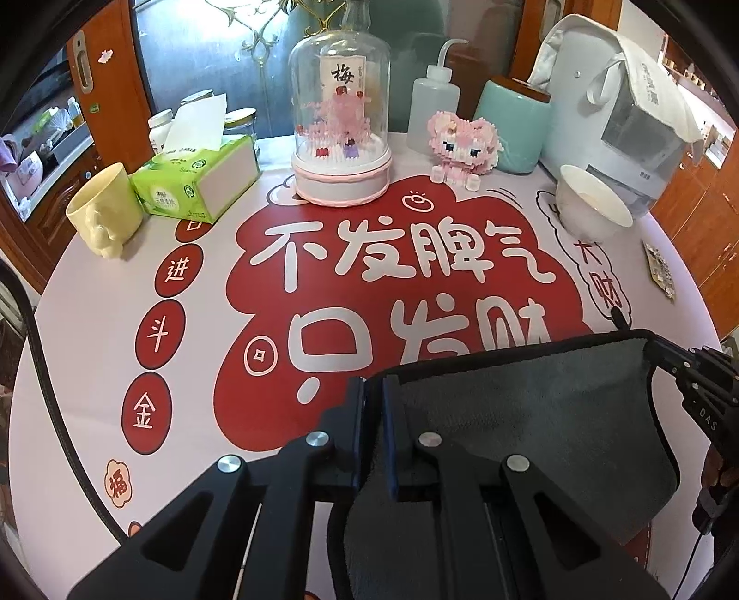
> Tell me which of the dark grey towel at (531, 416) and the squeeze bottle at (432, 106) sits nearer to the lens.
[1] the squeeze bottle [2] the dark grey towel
2
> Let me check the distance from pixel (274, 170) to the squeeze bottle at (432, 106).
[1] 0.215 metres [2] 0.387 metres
1
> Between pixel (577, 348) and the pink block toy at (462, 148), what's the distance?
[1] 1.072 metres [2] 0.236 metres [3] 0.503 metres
2
